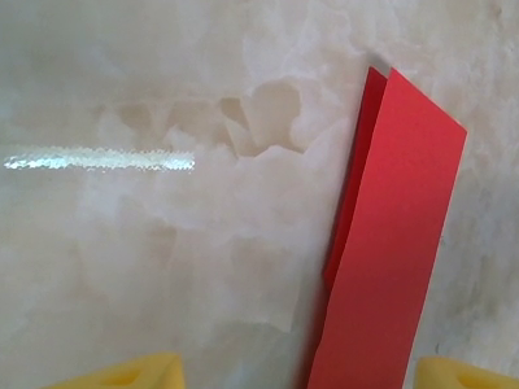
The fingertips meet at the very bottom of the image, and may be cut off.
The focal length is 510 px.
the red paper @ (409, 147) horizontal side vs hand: Right
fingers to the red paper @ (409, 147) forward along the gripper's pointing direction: 172 millimetres
